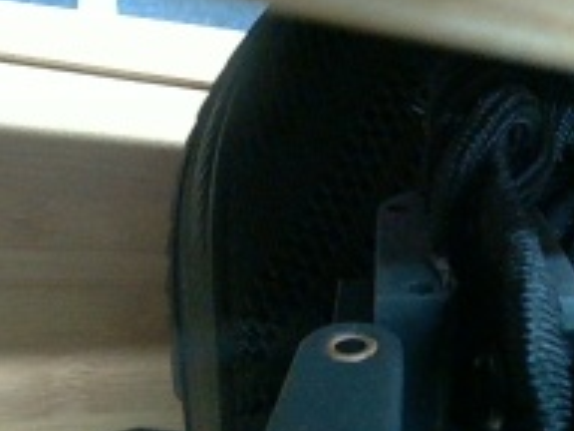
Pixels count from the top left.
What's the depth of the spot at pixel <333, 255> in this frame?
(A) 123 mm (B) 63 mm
A
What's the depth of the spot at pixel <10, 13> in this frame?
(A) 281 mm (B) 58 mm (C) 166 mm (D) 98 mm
A
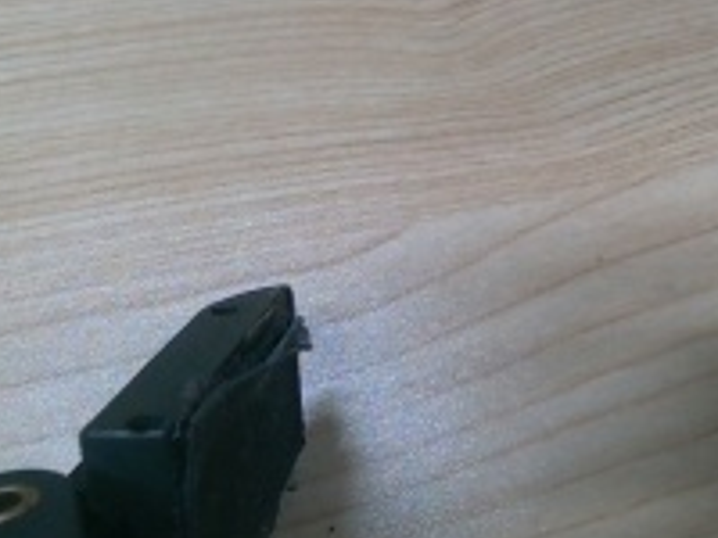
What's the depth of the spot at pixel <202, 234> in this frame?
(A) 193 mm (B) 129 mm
B
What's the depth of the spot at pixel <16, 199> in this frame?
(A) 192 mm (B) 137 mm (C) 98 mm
B
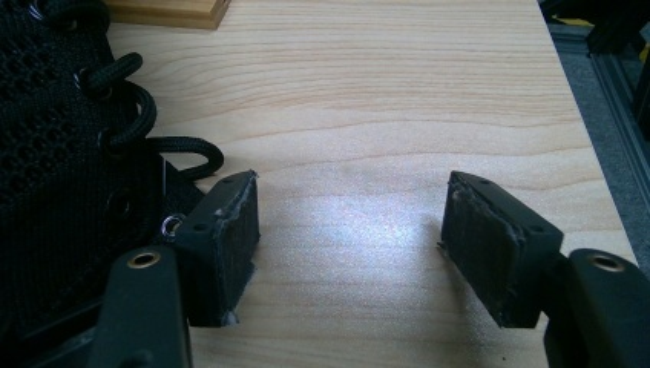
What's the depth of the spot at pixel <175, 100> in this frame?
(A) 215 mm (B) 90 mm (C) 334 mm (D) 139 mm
D
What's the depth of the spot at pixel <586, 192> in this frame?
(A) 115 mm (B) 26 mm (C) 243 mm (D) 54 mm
A
